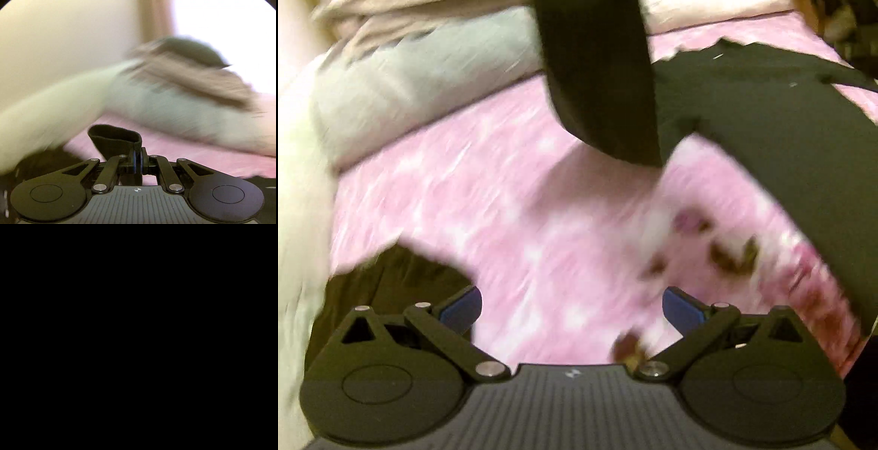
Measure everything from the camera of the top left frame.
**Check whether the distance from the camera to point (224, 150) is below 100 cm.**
yes

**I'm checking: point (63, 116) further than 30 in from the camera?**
no

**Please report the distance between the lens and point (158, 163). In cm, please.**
8.2 cm

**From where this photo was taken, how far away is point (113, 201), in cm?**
4.8 cm

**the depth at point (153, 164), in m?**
0.090 m

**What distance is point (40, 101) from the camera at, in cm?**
43.8 cm

